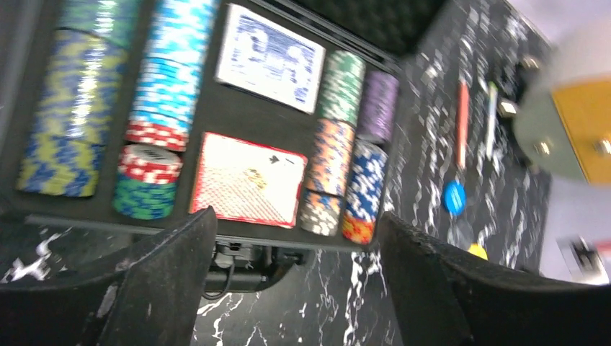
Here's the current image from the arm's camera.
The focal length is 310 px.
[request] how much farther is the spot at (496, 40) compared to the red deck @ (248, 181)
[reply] Approximately 0.298 metres.
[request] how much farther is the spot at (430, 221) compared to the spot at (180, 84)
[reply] Approximately 0.253 metres.
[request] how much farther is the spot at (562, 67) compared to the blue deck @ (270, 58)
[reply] Approximately 0.215 metres.
